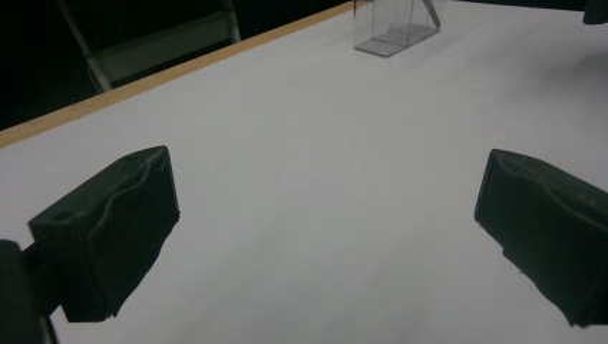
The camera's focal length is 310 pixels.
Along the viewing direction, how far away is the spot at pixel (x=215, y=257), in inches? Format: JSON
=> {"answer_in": 7.5}
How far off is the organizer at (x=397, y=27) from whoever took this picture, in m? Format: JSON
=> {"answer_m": 0.386}
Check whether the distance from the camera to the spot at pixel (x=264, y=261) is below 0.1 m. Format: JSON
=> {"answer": false}
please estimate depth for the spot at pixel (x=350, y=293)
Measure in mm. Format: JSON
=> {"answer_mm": 167}
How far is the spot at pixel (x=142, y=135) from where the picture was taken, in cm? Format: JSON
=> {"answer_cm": 30.7}
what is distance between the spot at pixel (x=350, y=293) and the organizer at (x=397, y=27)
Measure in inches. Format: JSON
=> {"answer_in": 13.5}
